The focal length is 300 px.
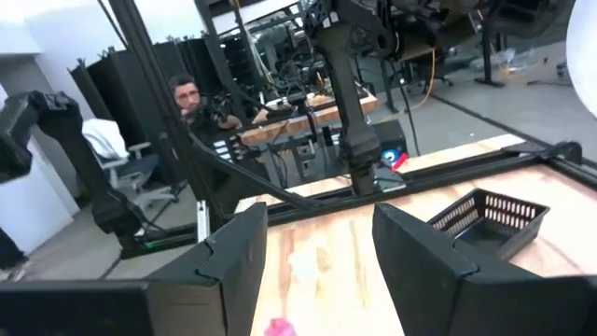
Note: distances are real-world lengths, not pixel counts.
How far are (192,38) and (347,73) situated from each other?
3464 millimetres

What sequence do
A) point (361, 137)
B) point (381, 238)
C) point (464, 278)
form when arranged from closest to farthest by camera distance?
1. point (464, 278)
2. point (381, 238)
3. point (361, 137)

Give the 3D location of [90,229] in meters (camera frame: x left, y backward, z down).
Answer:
(2.286, -3.322, 0.694)

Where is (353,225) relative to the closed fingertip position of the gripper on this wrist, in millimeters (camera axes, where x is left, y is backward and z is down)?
(-104, -514, 102)

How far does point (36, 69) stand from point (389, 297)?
15.270 feet

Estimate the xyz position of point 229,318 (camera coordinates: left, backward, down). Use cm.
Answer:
(1.4, -6.2, 3.1)

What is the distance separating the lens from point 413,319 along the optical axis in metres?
0.08

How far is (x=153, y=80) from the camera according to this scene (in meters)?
0.58

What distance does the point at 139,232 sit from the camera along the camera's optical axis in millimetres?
767

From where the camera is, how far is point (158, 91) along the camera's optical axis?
593 millimetres

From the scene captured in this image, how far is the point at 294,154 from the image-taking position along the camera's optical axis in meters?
3.06

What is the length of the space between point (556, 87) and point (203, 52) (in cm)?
402.1

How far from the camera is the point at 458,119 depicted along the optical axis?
3410 millimetres

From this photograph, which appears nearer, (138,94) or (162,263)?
(162,263)

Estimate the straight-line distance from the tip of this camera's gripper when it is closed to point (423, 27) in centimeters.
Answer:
31.4

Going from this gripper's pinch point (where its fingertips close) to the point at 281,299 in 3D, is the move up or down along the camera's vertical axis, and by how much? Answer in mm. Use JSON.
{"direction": "down", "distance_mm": 197}

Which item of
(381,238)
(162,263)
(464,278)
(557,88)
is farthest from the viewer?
(557,88)

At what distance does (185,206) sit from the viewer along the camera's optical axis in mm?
3140

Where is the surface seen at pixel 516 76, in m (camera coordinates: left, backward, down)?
(-2.996, -4.109, -1.231)

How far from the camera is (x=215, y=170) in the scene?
0.70m

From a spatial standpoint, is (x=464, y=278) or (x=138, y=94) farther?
(x=138, y=94)

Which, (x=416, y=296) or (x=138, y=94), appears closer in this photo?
(x=416, y=296)

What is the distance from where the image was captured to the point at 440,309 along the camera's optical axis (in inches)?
2.69

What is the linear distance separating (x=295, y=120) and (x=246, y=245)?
1.60 m

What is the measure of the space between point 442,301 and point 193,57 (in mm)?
3796

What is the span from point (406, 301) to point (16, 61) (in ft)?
15.73

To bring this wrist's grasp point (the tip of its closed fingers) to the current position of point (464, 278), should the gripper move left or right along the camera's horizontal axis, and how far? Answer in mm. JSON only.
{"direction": "right", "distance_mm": 23}
